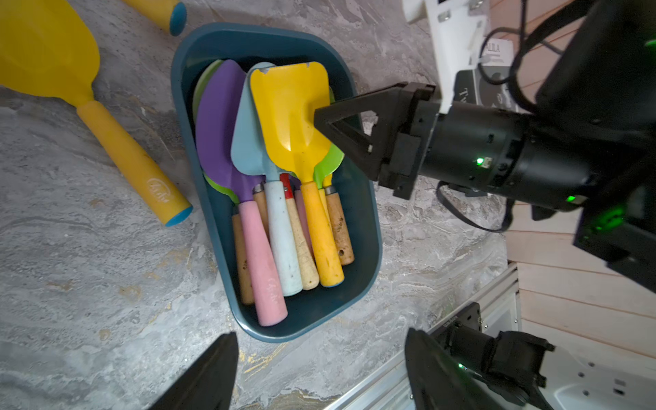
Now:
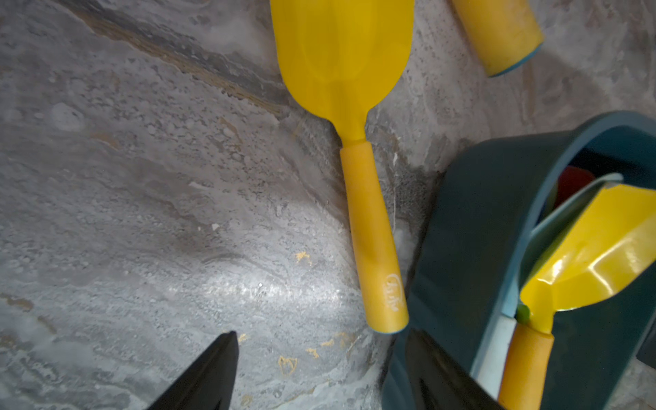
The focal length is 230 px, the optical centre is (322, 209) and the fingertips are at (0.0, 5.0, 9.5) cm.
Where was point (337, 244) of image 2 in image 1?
[124, 184]
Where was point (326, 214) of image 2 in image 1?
[101, 165]
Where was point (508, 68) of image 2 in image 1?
[170, 25]
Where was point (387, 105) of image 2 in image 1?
[112, 76]
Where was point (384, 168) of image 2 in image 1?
[137, 120]
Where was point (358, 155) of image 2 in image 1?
[89, 111]
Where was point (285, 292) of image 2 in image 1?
[94, 234]
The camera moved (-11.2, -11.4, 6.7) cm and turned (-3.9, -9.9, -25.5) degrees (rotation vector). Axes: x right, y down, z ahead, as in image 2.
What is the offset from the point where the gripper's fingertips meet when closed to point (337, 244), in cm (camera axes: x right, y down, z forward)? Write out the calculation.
Match in image 1: (124, 184)
Lens distortion: small
With the camera's turn undone = (124, 184) rotated by (3.9, 9.9, 25.5) degrees = (210, 105)
Shift in y = 105 − 244 = -139 px
Pixels from centre = 105 − 209 = -104 px
Depth = (focal length × move down − pixels from centre × move ahead) ÷ shift = (230 × (-11.4) − (-104) × 6.7) ÷ (-139) = (-2622 − (-696.8)) ÷ (-139) = -1925.2 ÷ (-139) = 13.9 cm
Right of the camera ≈ 0.9 cm
Down from the camera ≈ 1.9 cm
From the fingertips = (right, down, depth) − fingertips = (0.9, 1.9, 13.9) − (0.0, 5.0, 9.5) = (0.9, -3.1, 4.4) cm
Between the fingers? no
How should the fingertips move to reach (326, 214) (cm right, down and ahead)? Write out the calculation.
Match in image 1: (101, 165)
Lens distortion: small
With the camera's turn undone = (101, 165) rotated by (3.9, 9.9, 25.5) degrees = (199, 81)
Shift in y = 81 − 214 = -133 px
Pixels from centre = 81 − 209 = -128 px
Depth = (focal length × move down − pixels from centre × move ahead) ÷ shift = (230 × (-11.4) − (-128) × 6.7) ÷ (-133) = (-2622 − (-857.6)) ÷ (-133) = -1764.4 ÷ (-133) = 13.3 cm
Right of the camera = (x − centre x) × depth ÷ focal length = (326 − 322) × 13.3 ÷ 230 = 0.2 cm
Down from the camera = (y − centre y) × depth ÷ focal length = (214 − 209) × 13.3 ÷ 230 = 0.3 cm
From the fingertips = (right, down, depth) − fingertips = (0.2, 0.3, 13.3) − (0.0, 5.0, 9.5) = (0.2, -4.7, 3.8) cm
Between the fingers? no
